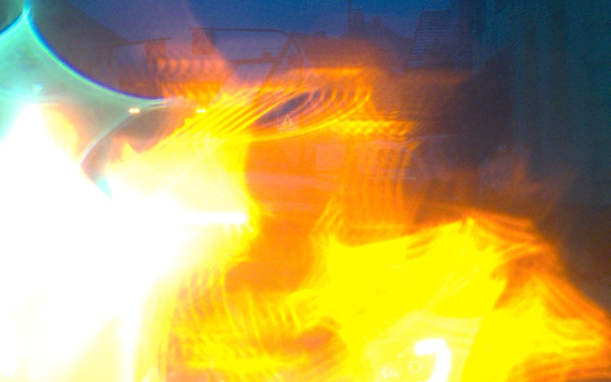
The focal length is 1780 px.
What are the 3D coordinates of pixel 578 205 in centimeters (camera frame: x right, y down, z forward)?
(300, 16, 1972)

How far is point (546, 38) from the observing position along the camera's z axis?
22.8m

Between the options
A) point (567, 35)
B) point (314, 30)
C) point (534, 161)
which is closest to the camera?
point (567, 35)

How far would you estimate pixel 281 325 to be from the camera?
17.1 ft

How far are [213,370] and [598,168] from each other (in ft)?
43.9

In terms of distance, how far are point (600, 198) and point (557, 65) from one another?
127 inches

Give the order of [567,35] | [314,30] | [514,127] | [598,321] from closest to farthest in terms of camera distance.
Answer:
[598,321]
[567,35]
[514,127]
[314,30]

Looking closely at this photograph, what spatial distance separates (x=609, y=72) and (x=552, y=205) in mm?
3479

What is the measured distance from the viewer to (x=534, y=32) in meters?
23.6

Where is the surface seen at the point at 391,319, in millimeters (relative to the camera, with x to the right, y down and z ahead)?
(256, 381, 5295)

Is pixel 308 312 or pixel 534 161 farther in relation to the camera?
pixel 534 161

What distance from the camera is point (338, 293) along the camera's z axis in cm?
533

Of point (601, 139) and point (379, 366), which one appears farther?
point (601, 139)

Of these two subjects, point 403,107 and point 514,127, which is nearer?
point 514,127

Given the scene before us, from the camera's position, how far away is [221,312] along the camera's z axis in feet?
17.0

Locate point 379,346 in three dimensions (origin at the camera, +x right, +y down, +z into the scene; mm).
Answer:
(218, 457, 5287)

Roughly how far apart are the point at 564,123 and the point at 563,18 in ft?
3.94

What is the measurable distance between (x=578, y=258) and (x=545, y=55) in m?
4.01

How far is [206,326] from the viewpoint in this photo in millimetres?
5210

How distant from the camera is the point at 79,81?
238 ft

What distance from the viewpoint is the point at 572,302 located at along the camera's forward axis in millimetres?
17004

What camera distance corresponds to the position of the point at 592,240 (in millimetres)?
18677

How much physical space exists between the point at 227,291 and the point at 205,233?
252 mm
